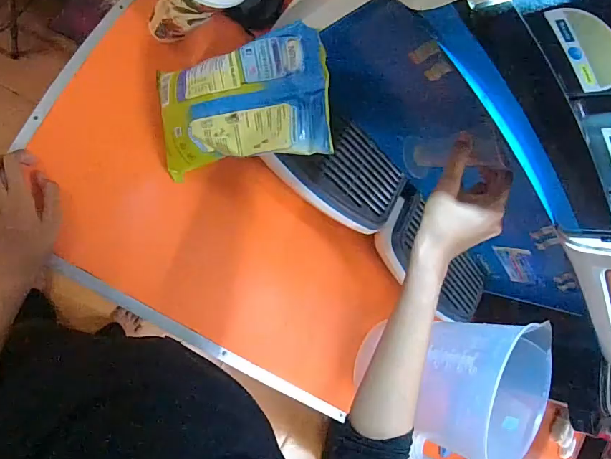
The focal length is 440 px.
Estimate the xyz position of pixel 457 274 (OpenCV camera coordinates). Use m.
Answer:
(0.262, 0.067, 0.718)

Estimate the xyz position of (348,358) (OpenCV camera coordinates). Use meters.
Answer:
(0.073, 0.199, 0.674)

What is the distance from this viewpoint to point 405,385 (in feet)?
1.357

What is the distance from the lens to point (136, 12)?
504mm

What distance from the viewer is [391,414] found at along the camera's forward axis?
41.0cm

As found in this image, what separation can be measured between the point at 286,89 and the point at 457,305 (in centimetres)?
48.2

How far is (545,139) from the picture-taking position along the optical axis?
30.4 cm

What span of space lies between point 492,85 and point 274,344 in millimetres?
449

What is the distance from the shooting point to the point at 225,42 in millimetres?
567

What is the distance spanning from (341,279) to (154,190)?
0.305m

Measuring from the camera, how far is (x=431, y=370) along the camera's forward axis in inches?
22.35

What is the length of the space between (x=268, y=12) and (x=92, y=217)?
39.8 cm

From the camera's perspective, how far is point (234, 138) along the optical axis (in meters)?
0.457

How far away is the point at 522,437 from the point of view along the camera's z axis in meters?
0.575

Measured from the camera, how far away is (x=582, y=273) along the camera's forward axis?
1.314ft

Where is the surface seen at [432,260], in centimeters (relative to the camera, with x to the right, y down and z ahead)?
(12.6, 2.6, 42.0)
